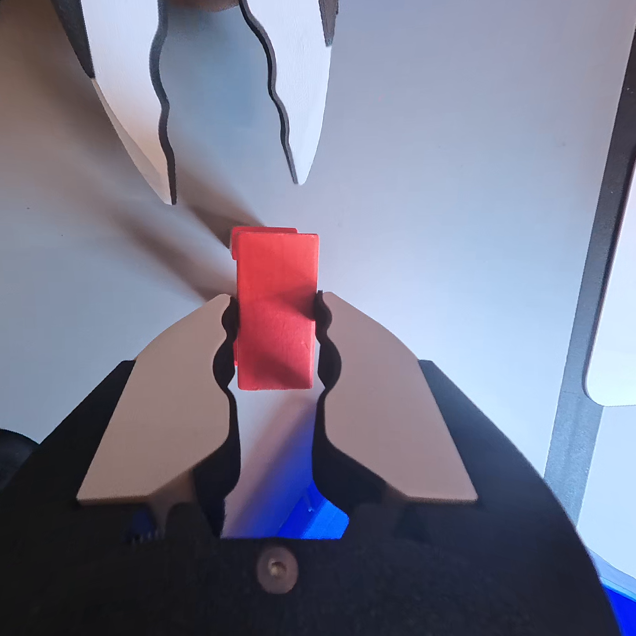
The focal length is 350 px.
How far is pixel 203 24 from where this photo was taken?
20.6 cm

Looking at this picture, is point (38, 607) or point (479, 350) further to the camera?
point (479, 350)

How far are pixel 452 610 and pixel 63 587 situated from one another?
0.169 feet

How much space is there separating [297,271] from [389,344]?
0.150ft

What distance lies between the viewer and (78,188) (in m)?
0.205

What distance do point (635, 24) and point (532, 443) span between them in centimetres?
32.4

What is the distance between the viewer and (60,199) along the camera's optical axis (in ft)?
0.668

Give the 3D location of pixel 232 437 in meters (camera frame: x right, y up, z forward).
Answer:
(-0.018, -0.025, 0.072)

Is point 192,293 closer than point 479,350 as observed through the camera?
Yes

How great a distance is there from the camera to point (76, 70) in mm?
193

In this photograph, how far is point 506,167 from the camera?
0.907 ft

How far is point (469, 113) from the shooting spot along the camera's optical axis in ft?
0.854

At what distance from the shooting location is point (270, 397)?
269mm

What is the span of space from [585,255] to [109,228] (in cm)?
35.7

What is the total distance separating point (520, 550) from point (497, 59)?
0.301 m

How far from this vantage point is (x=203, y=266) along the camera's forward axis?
23.5 cm

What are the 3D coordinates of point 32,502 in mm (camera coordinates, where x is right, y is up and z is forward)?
(-50, -32, 56)

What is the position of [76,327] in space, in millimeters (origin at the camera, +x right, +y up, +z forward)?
(-165, -6, 221)

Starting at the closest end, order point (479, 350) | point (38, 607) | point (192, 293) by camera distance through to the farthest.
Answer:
point (38, 607) < point (192, 293) < point (479, 350)

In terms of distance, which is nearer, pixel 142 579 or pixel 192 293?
pixel 142 579

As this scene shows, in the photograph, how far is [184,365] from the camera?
8.9cm

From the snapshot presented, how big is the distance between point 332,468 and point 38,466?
5.7 cm

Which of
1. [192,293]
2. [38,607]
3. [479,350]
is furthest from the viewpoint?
[479,350]
